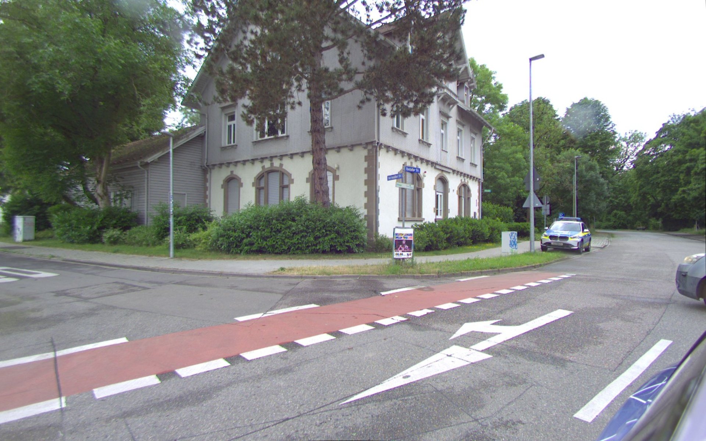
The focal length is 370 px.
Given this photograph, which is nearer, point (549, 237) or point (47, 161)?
point (549, 237)

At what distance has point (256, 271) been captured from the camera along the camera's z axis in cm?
1035

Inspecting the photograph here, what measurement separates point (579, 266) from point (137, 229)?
65.0 ft

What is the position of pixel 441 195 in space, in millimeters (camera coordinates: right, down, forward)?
(6053, -1297, 23705)

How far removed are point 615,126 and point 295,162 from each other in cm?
5742

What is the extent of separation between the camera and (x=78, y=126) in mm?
19551

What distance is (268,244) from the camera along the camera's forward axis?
13.5 m

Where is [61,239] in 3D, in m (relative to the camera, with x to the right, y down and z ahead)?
(-16.01, 1.26, 20.36)

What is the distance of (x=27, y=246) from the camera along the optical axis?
1924cm

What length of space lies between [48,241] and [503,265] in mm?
24711

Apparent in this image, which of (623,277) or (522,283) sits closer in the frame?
(522,283)

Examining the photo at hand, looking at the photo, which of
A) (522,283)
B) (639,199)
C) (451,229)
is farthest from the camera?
(639,199)

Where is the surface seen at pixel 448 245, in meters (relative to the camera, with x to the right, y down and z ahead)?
(4.91, 1.37, 17.81)

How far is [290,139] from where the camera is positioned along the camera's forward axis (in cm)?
1911

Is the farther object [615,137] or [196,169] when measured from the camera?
[615,137]

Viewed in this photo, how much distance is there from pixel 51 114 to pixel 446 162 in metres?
20.9

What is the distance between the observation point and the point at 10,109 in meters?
16.8

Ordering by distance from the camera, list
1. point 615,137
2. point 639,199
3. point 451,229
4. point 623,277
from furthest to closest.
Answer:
point 639,199
point 615,137
point 451,229
point 623,277

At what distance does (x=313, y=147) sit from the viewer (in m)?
14.5

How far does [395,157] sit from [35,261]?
50.4 feet

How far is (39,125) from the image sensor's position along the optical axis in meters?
20.6

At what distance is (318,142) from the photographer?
14.5 metres

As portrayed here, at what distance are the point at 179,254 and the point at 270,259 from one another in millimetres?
3682
